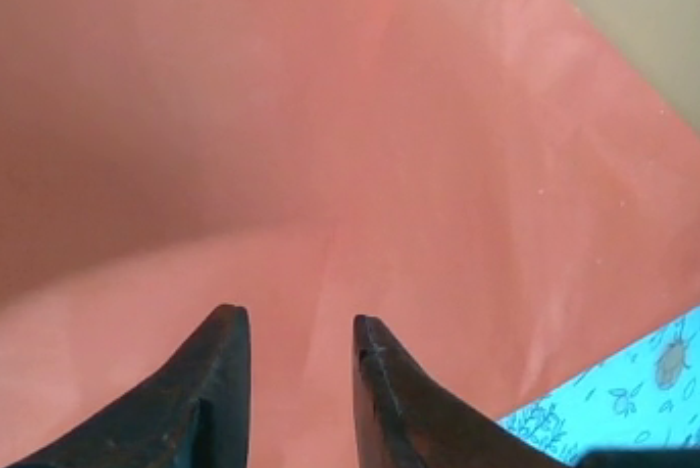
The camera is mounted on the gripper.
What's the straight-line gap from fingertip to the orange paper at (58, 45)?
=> The fingertips are 3.3 inches from the orange paper at (58, 45).
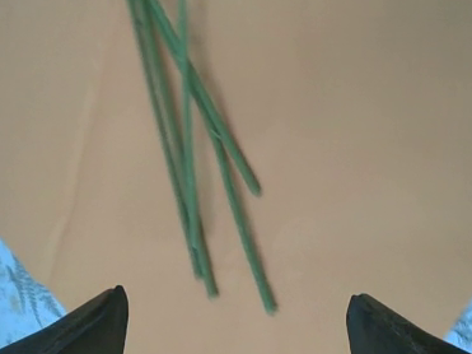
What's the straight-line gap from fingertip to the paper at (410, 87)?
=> The fingertips are 5.8 inches from the paper at (410, 87).
